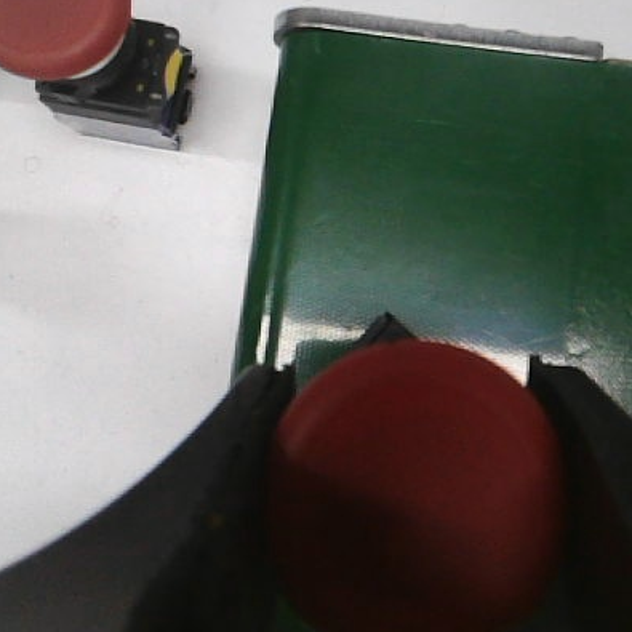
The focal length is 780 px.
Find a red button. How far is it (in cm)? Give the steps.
Pixel: (420, 490)
Opposite edges: (269, 498), (560, 498)
Apparent span = 560 - 269 = 291 px
True span ~ 3.7 cm
Distance = focal length * true span / apparent span = 780 * 3.7 / 291 = 9.9 cm
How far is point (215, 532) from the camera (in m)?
0.080
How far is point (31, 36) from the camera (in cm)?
18.5
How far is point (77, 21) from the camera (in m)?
0.186
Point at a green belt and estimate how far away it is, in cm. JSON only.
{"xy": [613, 244], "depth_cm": 18.6}
